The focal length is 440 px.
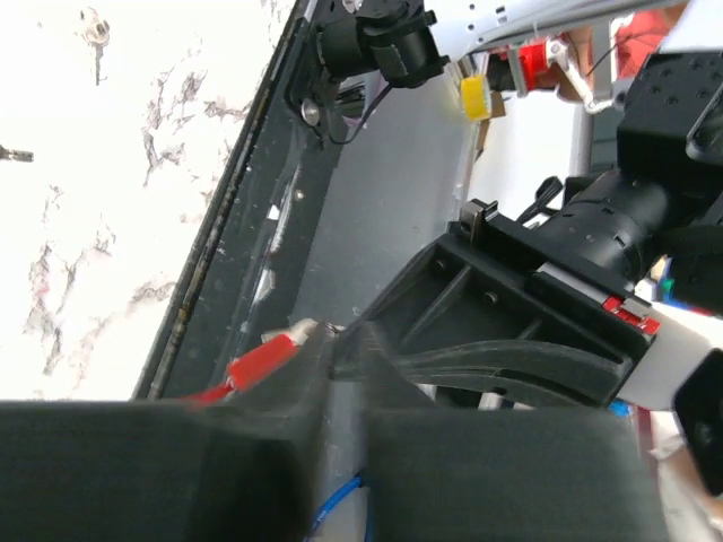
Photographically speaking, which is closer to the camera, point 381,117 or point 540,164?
point 381,117

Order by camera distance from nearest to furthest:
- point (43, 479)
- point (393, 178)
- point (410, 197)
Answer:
point (43, 479), point (393, 178), point (410, 197)

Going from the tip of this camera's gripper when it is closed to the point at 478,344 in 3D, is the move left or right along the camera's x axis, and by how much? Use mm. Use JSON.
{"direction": "right", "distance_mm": 53}

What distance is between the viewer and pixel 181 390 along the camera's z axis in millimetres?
381

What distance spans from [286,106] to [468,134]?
633 millimetres

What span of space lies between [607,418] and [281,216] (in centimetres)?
46.8

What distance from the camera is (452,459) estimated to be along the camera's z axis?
0.100ft

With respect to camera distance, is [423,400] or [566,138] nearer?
[423,400]

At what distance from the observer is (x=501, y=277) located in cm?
19.6

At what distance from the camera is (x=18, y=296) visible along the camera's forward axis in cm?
27.5

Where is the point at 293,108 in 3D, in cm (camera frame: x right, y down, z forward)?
(-7.9, -18.6, 48.9)

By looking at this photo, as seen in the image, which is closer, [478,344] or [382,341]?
[382,341]

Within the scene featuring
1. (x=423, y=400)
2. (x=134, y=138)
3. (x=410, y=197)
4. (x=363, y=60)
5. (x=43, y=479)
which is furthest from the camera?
(x=410, y=197)

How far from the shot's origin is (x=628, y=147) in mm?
244

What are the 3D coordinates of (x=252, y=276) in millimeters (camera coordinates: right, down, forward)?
(-113, 0, 447)

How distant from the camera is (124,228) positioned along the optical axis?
33.2cm

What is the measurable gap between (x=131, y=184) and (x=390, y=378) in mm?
317

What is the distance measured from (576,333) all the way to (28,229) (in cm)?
32.0

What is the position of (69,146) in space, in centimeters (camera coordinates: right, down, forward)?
(-20.1, -8.9, 29.7)

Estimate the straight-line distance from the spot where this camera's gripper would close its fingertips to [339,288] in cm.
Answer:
43.1

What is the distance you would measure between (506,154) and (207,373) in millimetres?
2706

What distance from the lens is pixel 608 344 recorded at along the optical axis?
170 mm

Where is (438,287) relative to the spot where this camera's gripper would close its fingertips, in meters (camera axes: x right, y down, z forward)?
(0.042, -0.013, 0.065)

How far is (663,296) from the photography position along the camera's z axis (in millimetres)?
234

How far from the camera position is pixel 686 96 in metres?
0.232

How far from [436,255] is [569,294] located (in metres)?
0.064

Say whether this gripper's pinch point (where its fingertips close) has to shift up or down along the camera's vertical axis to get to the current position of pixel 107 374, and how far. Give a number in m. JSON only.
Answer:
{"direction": "down", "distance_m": 0.054}
